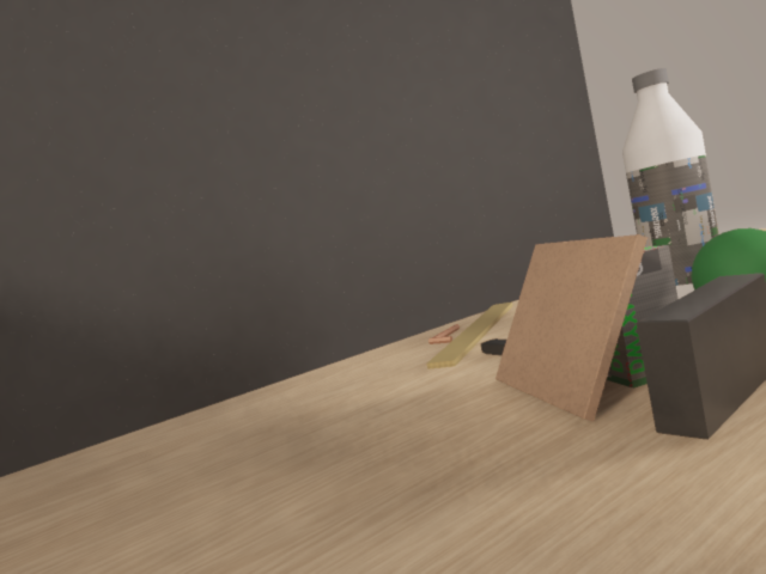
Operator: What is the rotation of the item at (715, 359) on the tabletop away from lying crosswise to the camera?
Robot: ~40 deg
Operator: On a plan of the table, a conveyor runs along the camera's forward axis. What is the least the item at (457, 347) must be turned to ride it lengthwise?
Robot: ~25 deg
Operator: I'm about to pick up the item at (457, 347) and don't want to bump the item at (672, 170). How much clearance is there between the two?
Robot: ~15.2 cm
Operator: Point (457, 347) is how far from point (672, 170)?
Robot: ~25.1 cm
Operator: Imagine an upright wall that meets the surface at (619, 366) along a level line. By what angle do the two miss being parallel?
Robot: ~0 deg
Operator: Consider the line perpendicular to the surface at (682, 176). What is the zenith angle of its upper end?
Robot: ~90 deg
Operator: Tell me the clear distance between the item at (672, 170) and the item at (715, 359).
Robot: ~21.1 cm
